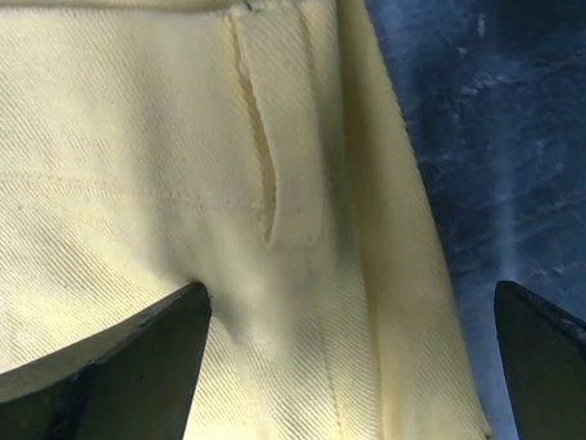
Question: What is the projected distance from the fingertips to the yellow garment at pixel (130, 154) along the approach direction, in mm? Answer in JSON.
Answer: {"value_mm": 22}

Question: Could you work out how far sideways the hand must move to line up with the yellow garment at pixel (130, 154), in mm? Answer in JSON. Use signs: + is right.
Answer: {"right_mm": -59}

